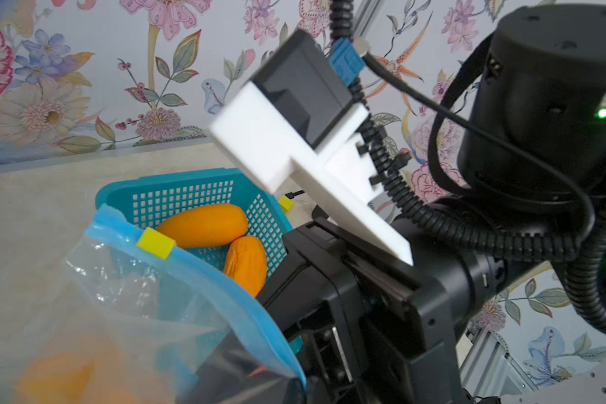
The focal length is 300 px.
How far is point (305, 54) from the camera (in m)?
0.10
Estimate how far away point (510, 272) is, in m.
0.14
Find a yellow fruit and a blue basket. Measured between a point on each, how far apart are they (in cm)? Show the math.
Yellow fruit: pixel (213, 225), depth ~ 49.2 cm
Blue basket: pixel (150, 199), depth ~ 45.5 cm
Difference across the image ~ 9.1 cm
Depth difference = 49.2 - 45.5 = 3.7 cm
Distance = sqrt(difference across the image**2 + depth difference**2) = sqrt(9.1**2 + 3.7**2) = 9.8 cm
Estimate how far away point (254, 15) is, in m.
0.58
